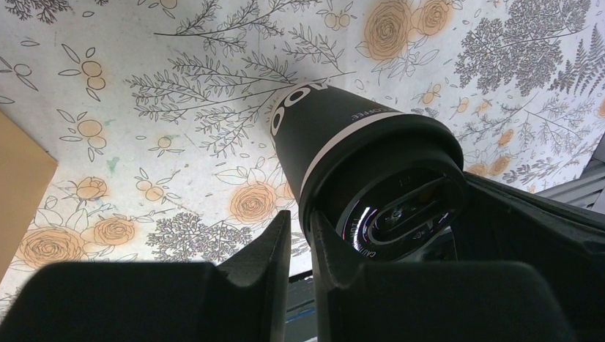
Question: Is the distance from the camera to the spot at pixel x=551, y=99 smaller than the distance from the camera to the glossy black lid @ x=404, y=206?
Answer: nope

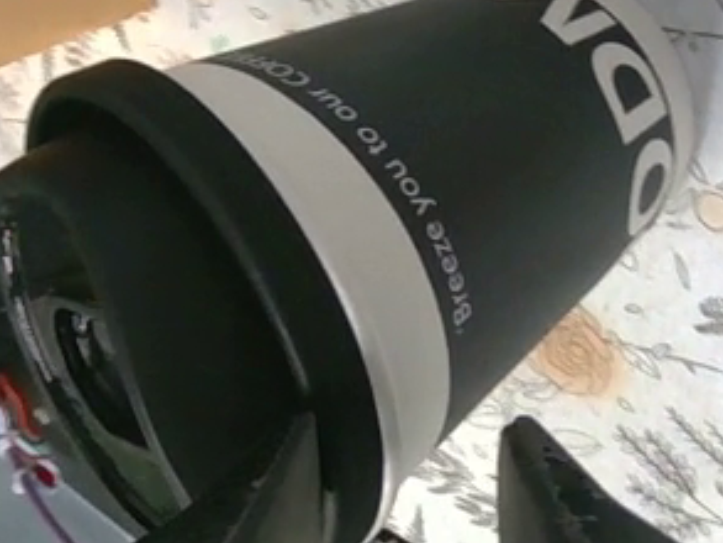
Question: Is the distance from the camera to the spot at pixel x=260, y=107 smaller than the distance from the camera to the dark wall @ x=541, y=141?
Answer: yep

